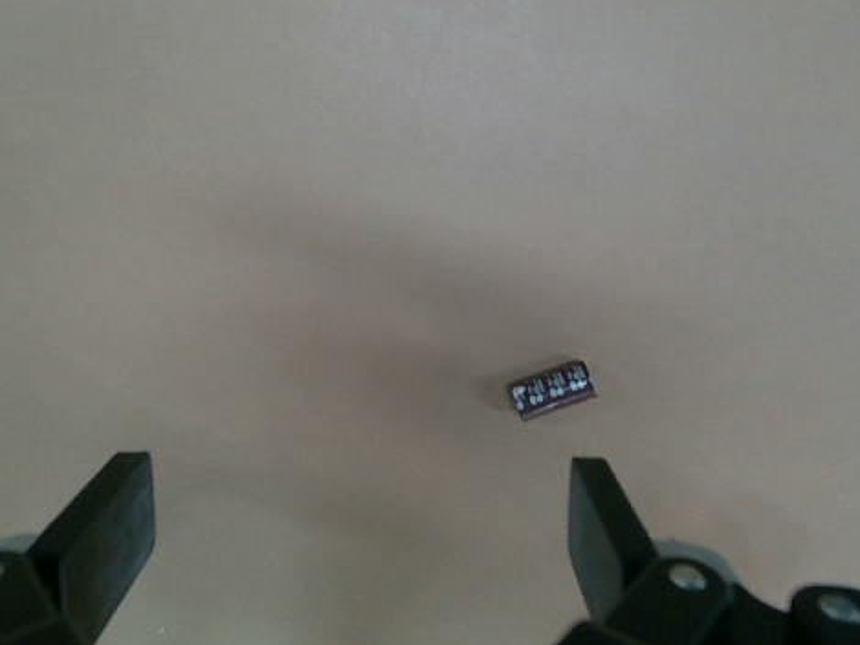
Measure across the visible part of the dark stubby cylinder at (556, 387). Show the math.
Real size: about 6.3 cm
Endpoints: (511, 404), (589, 376)
Apparent size = sqrt((589 - 511)^2 + (404 - 376)^2) = 83 px
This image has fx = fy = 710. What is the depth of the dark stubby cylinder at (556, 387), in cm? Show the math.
Depth = focal length * real size / apparent size = 710 * 6.3 / 83 = 53.9 cm
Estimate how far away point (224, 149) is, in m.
0.557
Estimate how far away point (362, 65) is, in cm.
54.4
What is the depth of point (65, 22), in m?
0.551
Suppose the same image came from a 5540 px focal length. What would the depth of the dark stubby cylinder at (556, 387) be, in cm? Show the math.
Depth = focal length * real size / apparent size = 5540 * 6.3 / 83 = 420.5 cm
